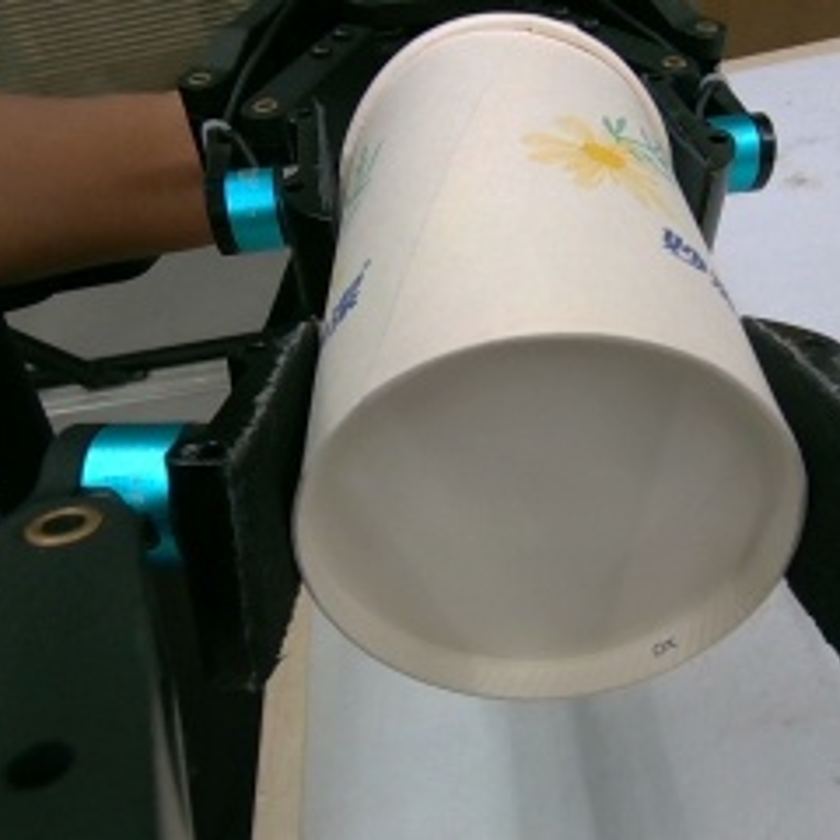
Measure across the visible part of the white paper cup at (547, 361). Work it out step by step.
Real span ≈ 4.7 cm
Endpoints: (327, 331), (767, 391)
Span in pixels = √((767 - 327)² + (391 - 331)²) = 444 px
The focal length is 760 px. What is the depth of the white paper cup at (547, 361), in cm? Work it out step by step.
Distance = focal length · real span / span in pixels = 760 · 4.7 / 444 = 8.0 cm
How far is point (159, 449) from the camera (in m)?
0.079
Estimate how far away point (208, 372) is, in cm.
142.2
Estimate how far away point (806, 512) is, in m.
0.086
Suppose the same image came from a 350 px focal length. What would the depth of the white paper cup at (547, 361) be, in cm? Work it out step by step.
Distance = focal length · real span / span in pixels = 350 · 4.7 / 444 = 3.7 cm
